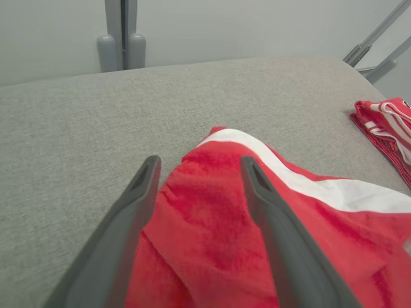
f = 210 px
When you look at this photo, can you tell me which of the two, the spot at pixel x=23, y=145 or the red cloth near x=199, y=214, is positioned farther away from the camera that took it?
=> the spot at pixel x=23, y=145
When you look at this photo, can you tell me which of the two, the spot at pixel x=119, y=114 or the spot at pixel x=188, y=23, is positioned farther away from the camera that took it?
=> the spot at pixel x=188, y=23
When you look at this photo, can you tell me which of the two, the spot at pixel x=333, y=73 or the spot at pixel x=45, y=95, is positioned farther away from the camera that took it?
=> the spot at pixel x=333, y=73
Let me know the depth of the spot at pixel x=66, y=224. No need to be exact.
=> around 15 centimetres
